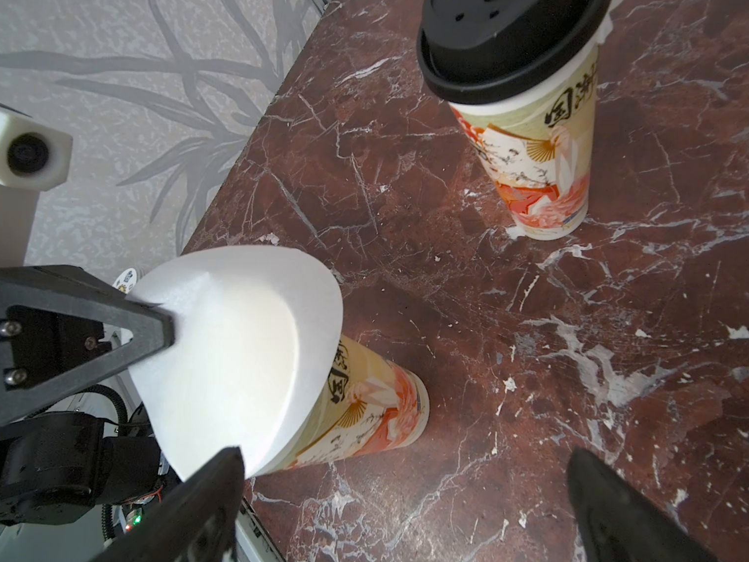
(1) what's the forward distance to the black lid at pixel 503,28 from the fingertips along the tool axis
Answer in a sentence.
Solution: The black lid at pixel 503,28 is 0.096 meters ahead.
(2) What horizontal-and-vertical displacement aligns the gripper with the black lid at pixel 503,28? Answer in a sentence.
Solution: Move 0.039 meters to the right and 0.110 meters up.
